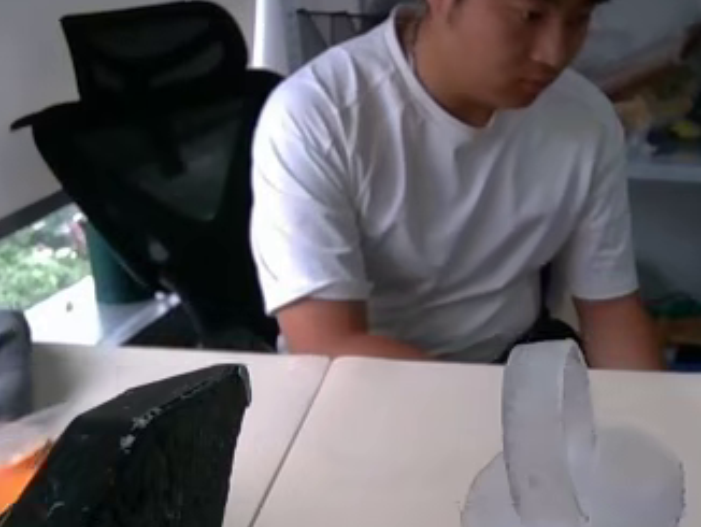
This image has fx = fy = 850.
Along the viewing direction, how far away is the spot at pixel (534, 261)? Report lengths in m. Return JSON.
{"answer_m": 1.050}
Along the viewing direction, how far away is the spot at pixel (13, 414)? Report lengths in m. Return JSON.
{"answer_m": 0.600}
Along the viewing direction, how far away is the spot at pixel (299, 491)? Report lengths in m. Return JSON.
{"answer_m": 0.530}
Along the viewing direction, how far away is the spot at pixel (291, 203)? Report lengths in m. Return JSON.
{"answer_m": 0.923}
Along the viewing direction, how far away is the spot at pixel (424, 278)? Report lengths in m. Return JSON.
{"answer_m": 1.003}
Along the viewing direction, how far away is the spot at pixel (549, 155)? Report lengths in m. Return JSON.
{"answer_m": 0.995}
